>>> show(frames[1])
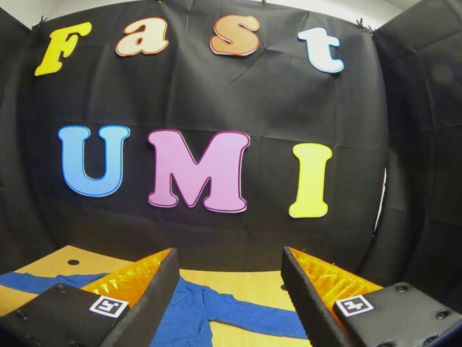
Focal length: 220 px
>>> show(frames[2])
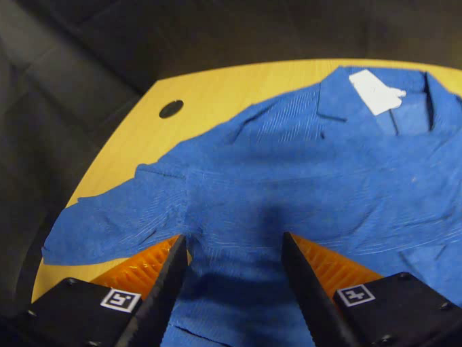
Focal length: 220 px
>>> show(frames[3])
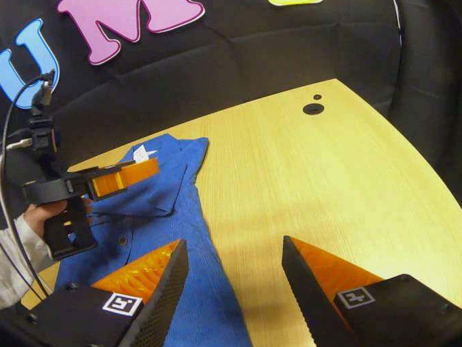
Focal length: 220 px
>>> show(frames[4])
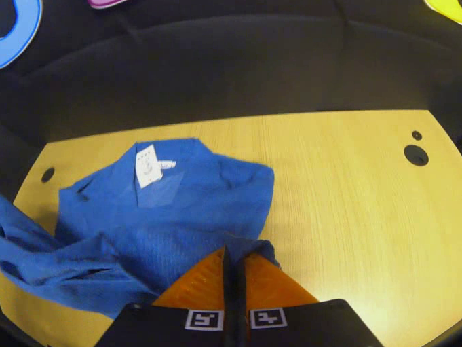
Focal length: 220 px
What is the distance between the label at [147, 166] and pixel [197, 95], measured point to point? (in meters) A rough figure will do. 0.18
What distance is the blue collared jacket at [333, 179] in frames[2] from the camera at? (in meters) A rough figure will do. 0.20
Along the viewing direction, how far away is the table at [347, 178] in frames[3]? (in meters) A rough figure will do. 0.34
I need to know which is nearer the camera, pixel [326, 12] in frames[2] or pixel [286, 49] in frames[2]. pixel [326, 12] in frames[2]
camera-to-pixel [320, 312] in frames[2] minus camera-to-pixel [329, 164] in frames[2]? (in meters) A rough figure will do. -0.15
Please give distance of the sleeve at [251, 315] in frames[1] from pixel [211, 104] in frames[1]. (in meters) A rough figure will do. 0.80
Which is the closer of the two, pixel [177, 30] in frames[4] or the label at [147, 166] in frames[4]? pixel [177, 30] in frames[4]
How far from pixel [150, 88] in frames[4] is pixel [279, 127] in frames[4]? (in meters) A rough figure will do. 0.27
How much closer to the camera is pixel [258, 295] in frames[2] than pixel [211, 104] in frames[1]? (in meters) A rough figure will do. 0.57
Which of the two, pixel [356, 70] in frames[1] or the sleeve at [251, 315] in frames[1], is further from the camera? pixel [356, 70] in frames[1]
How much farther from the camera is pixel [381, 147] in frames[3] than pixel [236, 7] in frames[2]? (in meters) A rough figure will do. 0.08
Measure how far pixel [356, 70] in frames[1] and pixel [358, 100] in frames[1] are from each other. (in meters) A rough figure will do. 0.17
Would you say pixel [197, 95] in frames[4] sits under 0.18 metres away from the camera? Nope
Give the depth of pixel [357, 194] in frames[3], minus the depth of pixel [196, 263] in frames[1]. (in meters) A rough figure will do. -0.50
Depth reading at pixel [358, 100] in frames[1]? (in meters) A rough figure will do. 0.76
